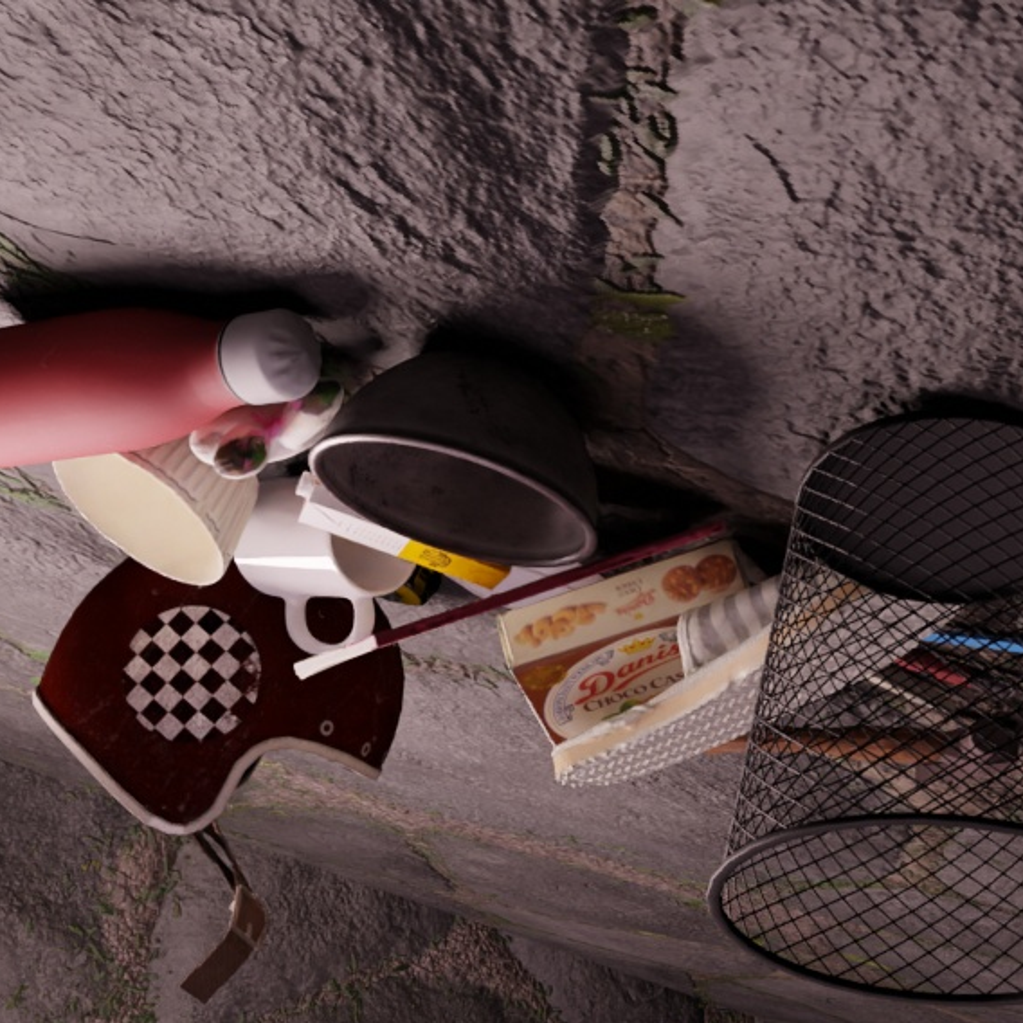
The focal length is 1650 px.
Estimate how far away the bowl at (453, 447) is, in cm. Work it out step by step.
Edge pixels: (311, 451), (597, 545)
Physical size ≈ 14.9 cm
Apparent size = √((597 - 311)² + (545 - 451)²) = 301 px
Depth = focal length × physical size / apparent size = 1650 × 14.9 / 301 = 81.7 cm
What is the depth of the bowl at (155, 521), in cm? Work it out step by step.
Edge pixels: (52, 463), (231, 561)
Physical size ≈ 11.9 cm
Apparent size = √((231 - 52)² + (561 - 463)²) = 204 px
Depth = focal length × physical size / apparent size = 1650 × 11.9 / 204 = 96.2 cm
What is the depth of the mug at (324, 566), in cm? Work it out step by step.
Edge pixels: (241, 534), (374, 630)
Physical size ≈ 9.9 cm
Apparent size = √((374 - 241)² + (630 - 534)²) = 164 px
Depth = focal length × physical size / apparent size = 1650 × 9.9 / 164 = 99.6 cm
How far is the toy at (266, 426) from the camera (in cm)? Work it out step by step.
Edge pixels: (198, 460), (344, 390)
Physical size ≈ 8.5 cm
Apparent size = √((344 - 198)² + (460 - 390)²) = 162 px
Depth = focal length × physical size / apparent size = 1650 × 8.5 / 162 = 86.6 cm
